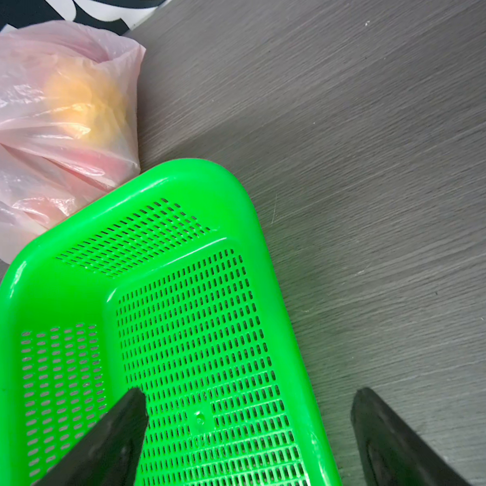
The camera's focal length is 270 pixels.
My fingers vs the plastic bag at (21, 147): how far apart, left to right, in centimetres?
Answer: 22.5 left
Would moving the gripper 50 centimetres in its pointing direction leave it still before the plastic bag?
Answer: No.
Up-down offset from the TCP line to the plastic bag, per the wrist camera, in centimetres?
Answer: 5.0 up
